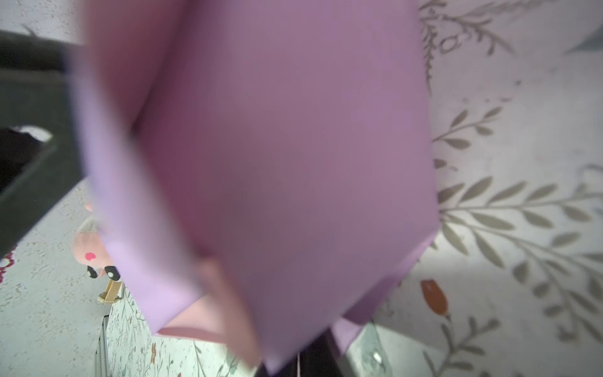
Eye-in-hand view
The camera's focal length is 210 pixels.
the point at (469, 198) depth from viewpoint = 6.5 centimeters.
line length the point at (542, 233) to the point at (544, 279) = 1.0 centimeters.
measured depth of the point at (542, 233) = 5.3 centimeters.
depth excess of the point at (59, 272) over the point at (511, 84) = 40.5 centimeters.
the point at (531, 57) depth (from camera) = 6.0 centimeters.
